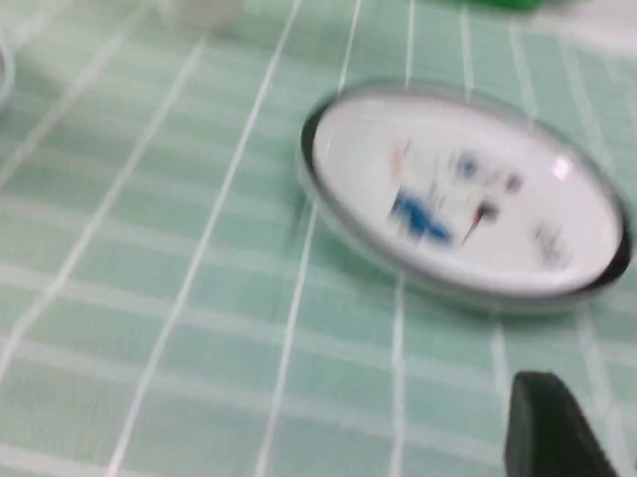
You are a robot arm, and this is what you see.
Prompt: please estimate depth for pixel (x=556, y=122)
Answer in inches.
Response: 18.9in

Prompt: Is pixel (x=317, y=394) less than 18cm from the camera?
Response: Nope

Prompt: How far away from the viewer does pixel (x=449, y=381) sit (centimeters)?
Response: 28.4cm

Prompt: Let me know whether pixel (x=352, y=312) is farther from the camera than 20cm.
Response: Yep

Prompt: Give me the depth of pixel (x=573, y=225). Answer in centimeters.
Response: 37.3cm

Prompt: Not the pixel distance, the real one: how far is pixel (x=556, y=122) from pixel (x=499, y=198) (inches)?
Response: 5.3in

